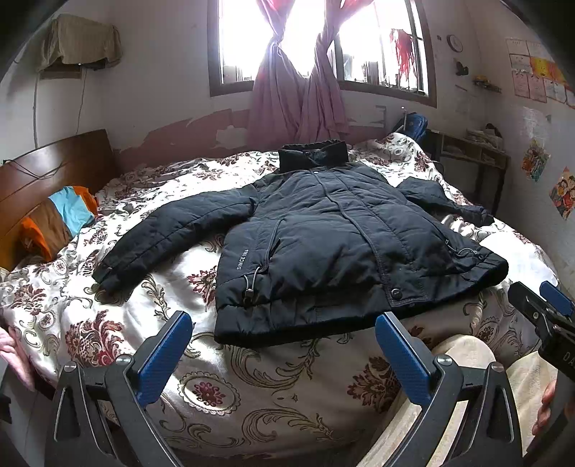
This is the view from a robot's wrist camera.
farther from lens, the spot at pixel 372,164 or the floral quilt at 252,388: the spot at pixel 372,164
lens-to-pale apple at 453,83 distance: no pale apple in view
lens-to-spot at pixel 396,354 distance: 8 centimeters
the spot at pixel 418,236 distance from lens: 30 centimeters
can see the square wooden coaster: 0
